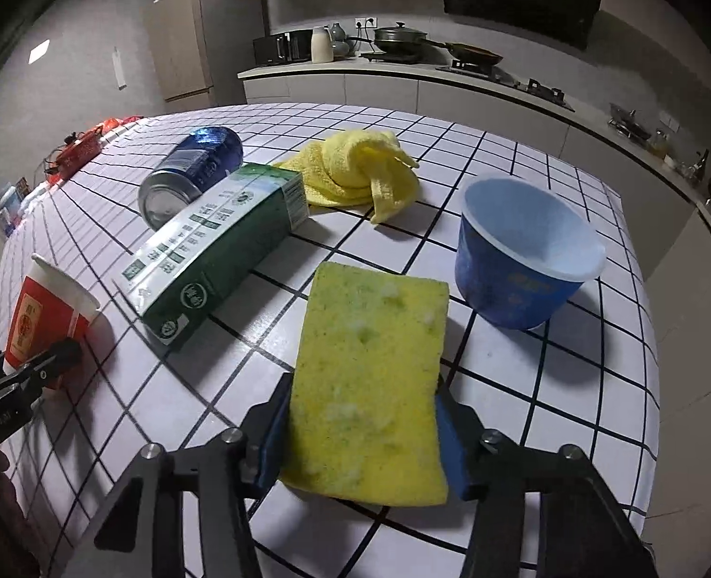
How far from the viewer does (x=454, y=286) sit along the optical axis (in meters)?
0.159

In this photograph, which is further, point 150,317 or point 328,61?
point 328,61

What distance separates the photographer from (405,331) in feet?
0.377

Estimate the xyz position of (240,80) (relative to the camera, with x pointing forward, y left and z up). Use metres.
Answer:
(1.631, 0.870, 1.589)

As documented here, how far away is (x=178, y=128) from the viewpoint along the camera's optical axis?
0.455 meters

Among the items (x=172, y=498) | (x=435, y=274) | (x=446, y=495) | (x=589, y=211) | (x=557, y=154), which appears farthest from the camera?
(x=557, y=154)

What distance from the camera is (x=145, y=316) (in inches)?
4.39

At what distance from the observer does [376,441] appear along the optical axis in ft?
0.300

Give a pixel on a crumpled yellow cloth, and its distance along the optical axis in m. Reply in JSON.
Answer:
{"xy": [357, 174], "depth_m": 0.182}

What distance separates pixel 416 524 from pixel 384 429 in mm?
46

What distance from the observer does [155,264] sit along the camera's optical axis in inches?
5.13

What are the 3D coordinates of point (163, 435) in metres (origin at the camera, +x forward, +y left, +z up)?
(0.106, 0.096, -0.070)

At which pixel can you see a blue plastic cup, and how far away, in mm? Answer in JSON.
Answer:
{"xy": [521, 259], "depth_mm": 105}

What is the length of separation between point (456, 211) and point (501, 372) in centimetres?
12.9

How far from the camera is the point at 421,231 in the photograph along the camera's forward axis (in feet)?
0.622

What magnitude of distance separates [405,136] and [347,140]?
0.157 meters

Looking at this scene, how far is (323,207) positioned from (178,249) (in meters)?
0.111

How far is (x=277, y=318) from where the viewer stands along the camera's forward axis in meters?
0.148

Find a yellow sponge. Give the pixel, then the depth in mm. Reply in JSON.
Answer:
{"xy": [371, 381], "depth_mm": 104}
